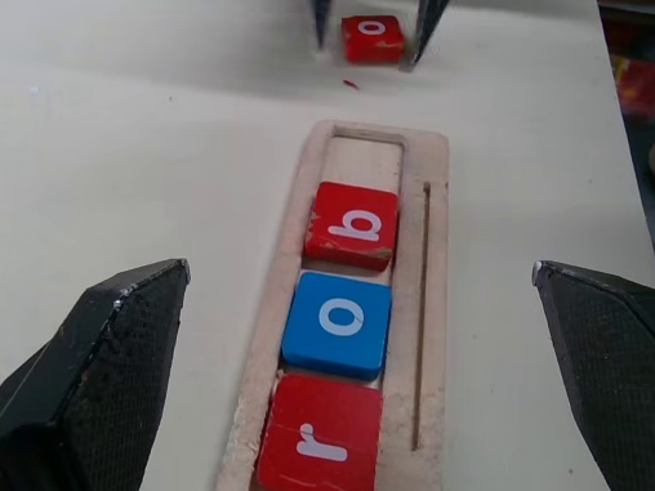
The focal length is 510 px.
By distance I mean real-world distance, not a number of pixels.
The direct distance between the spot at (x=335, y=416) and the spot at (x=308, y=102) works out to 15.7 centimeters.
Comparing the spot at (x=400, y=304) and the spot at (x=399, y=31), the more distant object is the spot at (x=399, y=31).
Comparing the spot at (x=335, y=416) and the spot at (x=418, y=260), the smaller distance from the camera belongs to the spot at (x=335, y=416).
